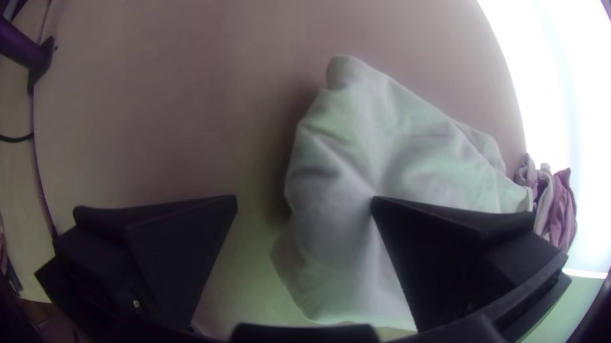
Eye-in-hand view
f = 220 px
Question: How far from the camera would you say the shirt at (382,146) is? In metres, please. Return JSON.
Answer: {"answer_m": 0.117}

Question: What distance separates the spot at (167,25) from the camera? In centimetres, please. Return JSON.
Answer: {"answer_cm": 13.0}

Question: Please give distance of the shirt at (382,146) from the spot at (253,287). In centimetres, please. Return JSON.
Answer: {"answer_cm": 13.7}

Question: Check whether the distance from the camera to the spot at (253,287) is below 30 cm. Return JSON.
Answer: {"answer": true}

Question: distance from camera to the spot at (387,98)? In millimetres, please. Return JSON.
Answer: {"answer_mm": 119}

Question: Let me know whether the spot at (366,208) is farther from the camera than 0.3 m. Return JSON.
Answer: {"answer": false}

